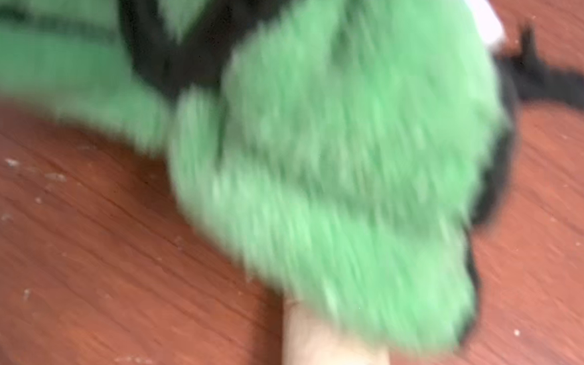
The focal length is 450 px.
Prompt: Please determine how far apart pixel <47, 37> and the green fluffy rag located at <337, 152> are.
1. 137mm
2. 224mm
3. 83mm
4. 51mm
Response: 4

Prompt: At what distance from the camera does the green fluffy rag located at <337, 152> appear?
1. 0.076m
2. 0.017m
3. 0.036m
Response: 1

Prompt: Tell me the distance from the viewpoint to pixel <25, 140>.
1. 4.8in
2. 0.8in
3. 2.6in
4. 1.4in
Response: 1

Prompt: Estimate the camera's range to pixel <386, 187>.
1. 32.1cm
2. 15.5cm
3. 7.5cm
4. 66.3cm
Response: 3

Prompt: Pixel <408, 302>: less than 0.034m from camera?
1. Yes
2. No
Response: 2

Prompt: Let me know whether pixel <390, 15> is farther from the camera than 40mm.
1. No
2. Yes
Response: 2

